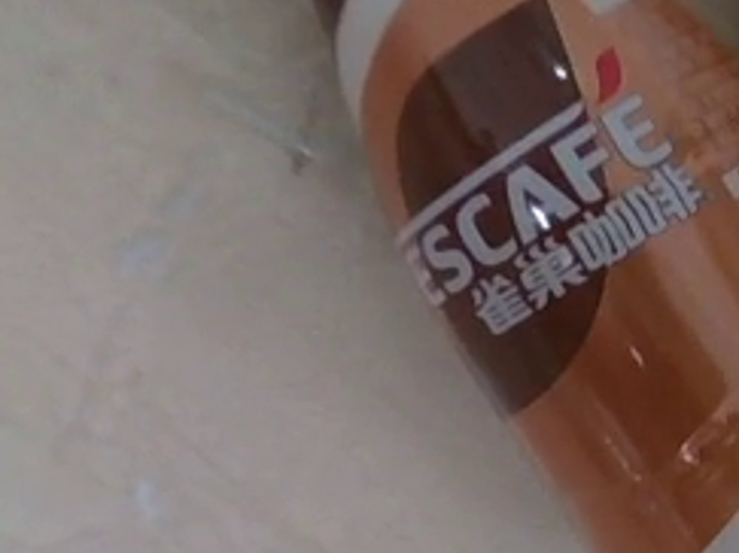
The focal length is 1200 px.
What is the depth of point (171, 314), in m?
0.21
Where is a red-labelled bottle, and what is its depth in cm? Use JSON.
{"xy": [621, 256], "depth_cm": 16.1}
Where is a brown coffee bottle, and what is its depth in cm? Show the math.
Pixel: (606, 317)
Opposite edges: (390, 218), (699, 18)
Apparent span = √((699 - 390)² + (218 - 18)²) = 368 px
Real span ≈ 5.1 cm
Depth = focal length · real span / apparent span = 1200 · 5.1 / 368 = 16.6 cm
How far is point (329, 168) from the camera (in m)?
0.21
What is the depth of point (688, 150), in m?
0.16
